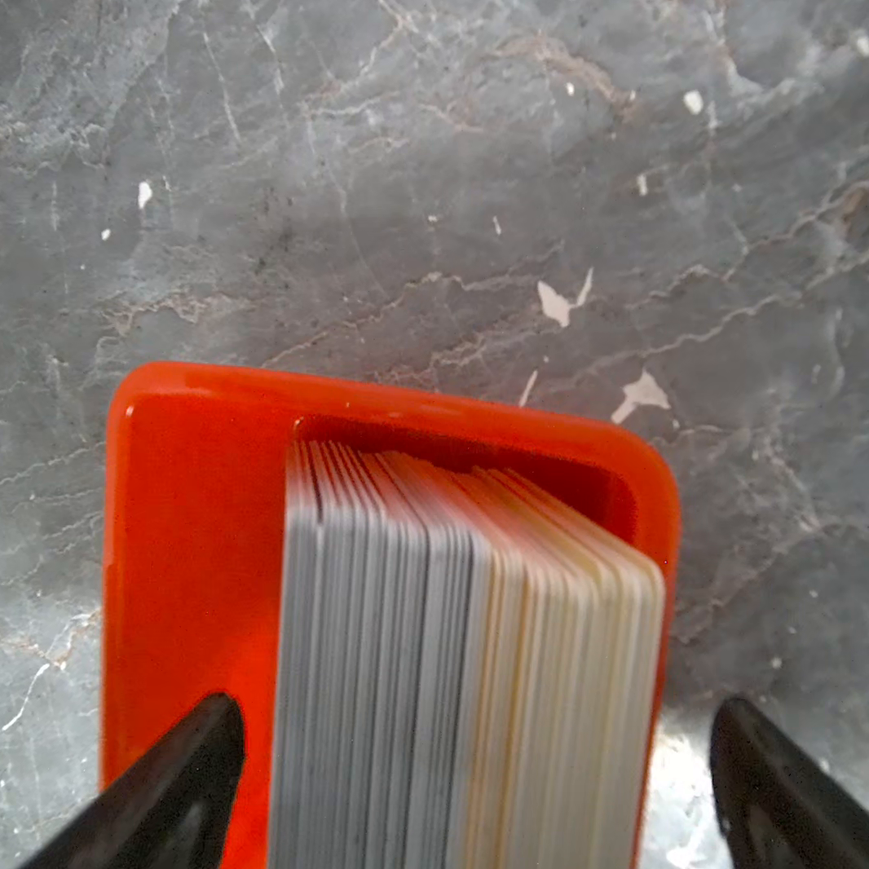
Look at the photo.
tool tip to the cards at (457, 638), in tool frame 2 millimeters left, then 28 millimeters up, then 9 millimeters back.
